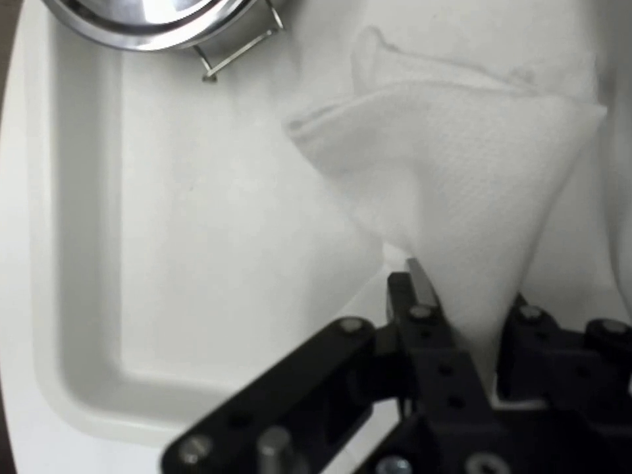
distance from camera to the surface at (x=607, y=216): 18 cm
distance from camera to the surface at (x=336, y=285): 21 cm
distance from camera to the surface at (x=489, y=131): 14 cm
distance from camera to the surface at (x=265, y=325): 23 cm
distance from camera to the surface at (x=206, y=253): 23 cm
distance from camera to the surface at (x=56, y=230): 22 cm
